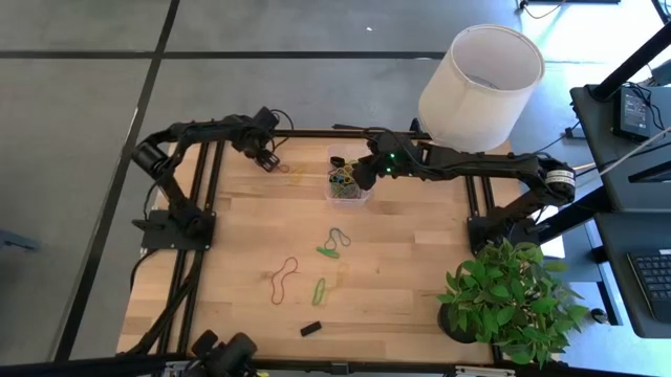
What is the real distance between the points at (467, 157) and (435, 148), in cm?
7.3
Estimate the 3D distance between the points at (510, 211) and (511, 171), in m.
0.210
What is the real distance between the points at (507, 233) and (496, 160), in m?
0.295
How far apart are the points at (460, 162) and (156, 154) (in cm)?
65.5
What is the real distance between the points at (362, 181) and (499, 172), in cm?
31.1
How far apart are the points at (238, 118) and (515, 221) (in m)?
0.775
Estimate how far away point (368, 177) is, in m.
0.849
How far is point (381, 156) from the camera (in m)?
0.847
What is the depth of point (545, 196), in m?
0.682
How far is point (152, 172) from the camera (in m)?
0.699
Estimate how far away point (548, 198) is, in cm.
68.5
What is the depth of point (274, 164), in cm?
105.3
